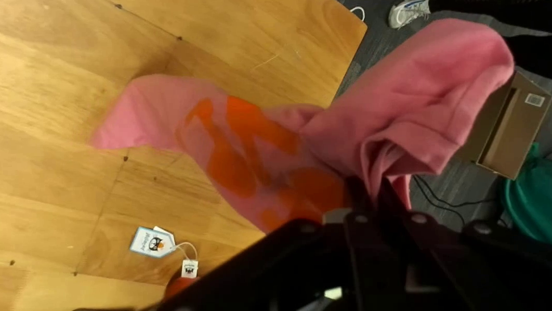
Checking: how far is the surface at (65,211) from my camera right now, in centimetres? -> 44.7 centimetres or so.
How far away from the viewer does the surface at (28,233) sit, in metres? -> Close to 0.438 metres.
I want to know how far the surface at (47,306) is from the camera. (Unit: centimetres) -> The surface at (47,306) sits about 46.9 centimetres away.
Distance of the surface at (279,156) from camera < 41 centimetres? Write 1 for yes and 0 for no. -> 1
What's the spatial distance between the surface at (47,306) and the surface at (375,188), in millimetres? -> About 472 millimetres, straight-line.
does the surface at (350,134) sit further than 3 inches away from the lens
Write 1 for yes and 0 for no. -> 1
